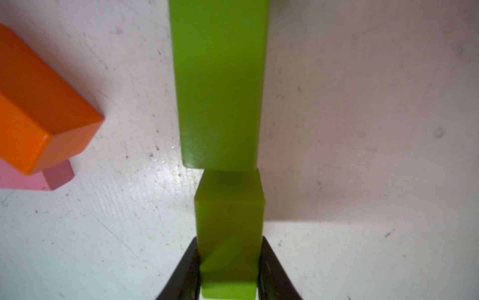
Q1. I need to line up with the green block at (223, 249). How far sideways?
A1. 4 mm to the left

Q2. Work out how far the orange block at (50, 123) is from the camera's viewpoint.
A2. 71 mm

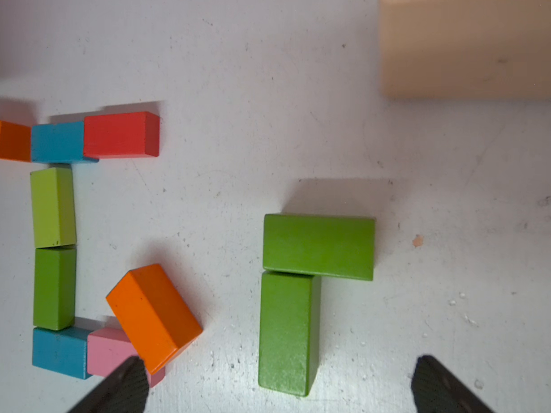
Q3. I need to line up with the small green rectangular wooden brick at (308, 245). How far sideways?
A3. 12 mm to the right

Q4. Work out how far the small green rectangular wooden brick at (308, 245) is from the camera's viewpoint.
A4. 163 mm

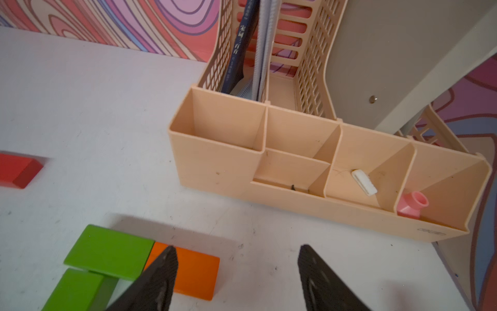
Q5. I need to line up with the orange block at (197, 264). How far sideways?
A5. 38 mm to the left

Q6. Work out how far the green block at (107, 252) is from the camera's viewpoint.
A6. 143 mm

